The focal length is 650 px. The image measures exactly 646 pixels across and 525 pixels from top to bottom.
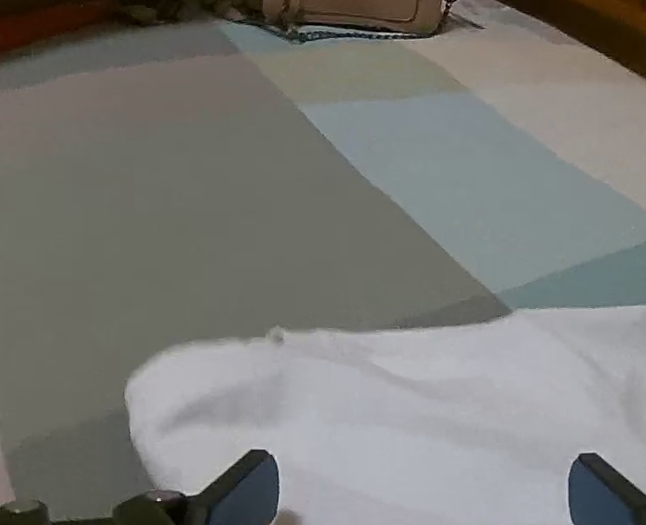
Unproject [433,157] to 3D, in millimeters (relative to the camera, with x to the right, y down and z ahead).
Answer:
(74, -72, 431)

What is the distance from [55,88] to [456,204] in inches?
12.90

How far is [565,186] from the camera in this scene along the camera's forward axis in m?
0.422

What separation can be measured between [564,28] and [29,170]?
0.719 meters

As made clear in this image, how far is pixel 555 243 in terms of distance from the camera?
35.9cm

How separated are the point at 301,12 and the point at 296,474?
0.557 meters

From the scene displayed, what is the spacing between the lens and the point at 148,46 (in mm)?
555

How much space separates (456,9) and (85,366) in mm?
713

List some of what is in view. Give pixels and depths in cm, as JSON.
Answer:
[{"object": "bed", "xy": [154, 211], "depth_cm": 34.7}, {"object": "shirt", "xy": [432, 420], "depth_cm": 22.6}]

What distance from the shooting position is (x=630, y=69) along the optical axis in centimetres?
71.7

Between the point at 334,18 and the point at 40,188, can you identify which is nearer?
the point at 40,188

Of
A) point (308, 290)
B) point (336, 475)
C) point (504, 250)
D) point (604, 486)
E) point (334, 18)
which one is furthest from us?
point (334, 18)

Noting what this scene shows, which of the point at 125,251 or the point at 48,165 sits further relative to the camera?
the point at 48,165

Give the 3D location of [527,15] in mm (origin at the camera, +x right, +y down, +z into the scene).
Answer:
(288, -369, 860)

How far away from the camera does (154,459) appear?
0.609ft

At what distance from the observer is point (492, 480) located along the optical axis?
20.2cm

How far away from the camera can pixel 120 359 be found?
0.257 m

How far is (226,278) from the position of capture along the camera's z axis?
306 millimetres
